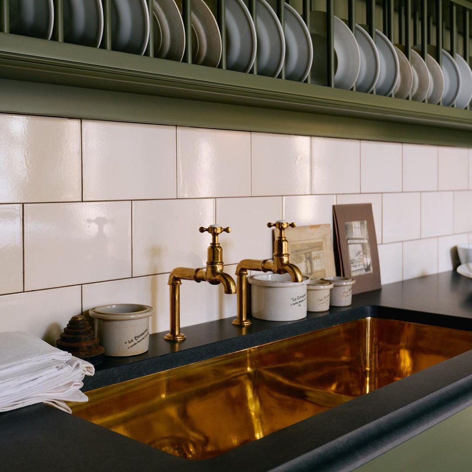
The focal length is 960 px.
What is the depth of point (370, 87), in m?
2.360
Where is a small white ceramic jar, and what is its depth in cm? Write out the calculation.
Location: (122, 328)
Opposite edges: (90, 315), (148, 335)
Apparent size = √((148 − 90)² + (335 − 315)²) = 61 px
Physical size ≈ 12.4 cm
Depth = focal length × physical size ÷ apparent size = 960 × 12.4 ÷ 61 = 195.1 cm
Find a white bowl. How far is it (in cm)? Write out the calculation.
Location: (278, 297)
Opposite edges: (251, 291), (306, 303)
Apparent size = √((306 − 251)² + (303 − 291)²) = 56 px
Physical size ≈ 13.0 cm
Depth = focal length × physical size ÷ apparent size = 960 × 13.0 ÷ 56 = 222.9 cm
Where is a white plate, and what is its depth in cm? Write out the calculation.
Location: (340, 52)
Opposite edges: (320, 11), (346, 88)
Apparent size = √((346 − 320)² + (88 − 11)²) = 81 px
Physical size ≈ 19.6 cm
Depth = focal length × physical size ÷ apparent size = 960 × 19.6 ÷ 81 = 232.3 cm
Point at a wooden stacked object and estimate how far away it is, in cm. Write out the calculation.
Location: (81, 340)
Opposite edges: (67, 323), (99, 362)
Apparent size = √((99 − 67)² + (362 − 323)²) = 50 px
Physical size ≈ 9.8 cm
Depth = focal length × physical size ÷ apparent size = 960 × 9.8 ÷ 50 = 188.2 cm
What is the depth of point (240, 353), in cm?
210.3
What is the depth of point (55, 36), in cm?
171.1
